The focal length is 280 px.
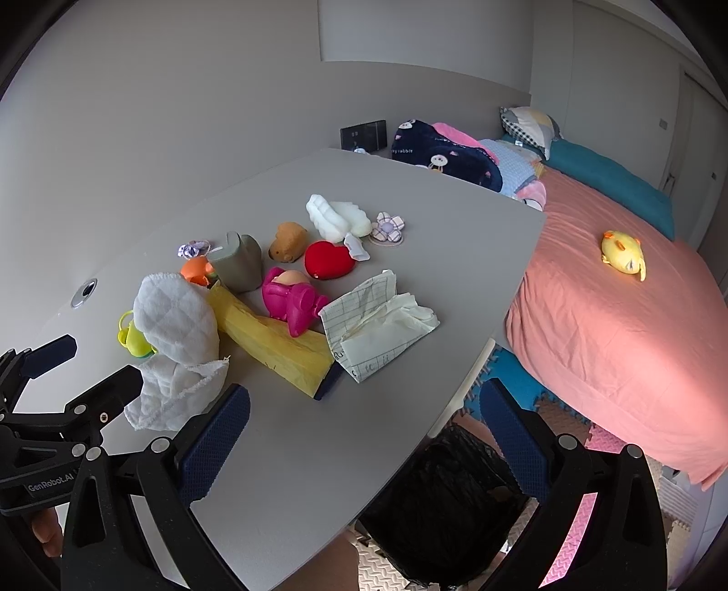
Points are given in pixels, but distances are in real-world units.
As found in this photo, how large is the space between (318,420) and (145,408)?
0.466 feet

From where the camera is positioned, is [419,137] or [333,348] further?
[419,137]

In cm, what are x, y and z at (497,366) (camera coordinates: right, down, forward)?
(52.6, 24.5, 100.5)

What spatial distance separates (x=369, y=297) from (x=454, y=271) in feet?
0.36

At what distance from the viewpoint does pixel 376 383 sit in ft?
0.62

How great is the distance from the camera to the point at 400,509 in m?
0.65

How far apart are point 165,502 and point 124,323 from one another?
29.3cm

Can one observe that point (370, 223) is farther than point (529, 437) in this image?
Yes

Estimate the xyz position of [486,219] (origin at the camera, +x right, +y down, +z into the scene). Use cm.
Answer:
(16.3, -11.5, 33.7)

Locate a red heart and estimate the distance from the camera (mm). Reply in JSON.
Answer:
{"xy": [327, 260], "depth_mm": 251}

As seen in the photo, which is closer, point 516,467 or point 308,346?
point 516,467

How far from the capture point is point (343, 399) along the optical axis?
0.18 m

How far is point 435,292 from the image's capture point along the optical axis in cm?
24.7

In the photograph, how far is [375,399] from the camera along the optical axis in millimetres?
181

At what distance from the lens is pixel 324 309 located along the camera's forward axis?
0.18 meters

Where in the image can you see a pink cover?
[614, 318]

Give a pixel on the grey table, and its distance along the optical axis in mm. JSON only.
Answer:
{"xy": [282, 463], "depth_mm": 151}

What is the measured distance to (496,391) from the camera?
0.09 metres

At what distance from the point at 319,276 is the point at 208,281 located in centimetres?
11.3

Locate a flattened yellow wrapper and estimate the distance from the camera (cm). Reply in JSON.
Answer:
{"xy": [273, 336], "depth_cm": 19.5}

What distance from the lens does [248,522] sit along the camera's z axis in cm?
12.1

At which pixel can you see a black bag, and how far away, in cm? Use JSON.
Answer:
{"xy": [445, 499], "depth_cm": 65.9}
